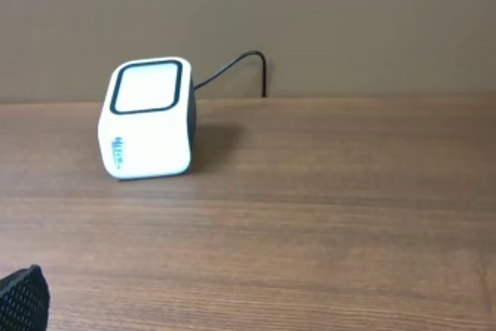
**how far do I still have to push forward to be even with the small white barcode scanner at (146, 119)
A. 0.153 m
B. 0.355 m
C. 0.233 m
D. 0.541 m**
B

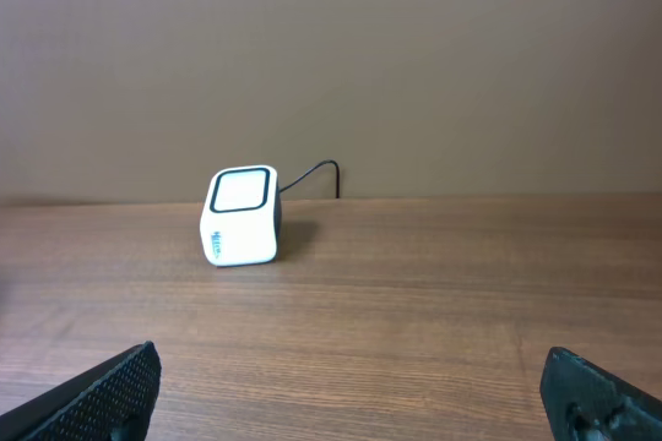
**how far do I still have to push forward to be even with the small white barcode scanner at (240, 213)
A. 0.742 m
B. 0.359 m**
B

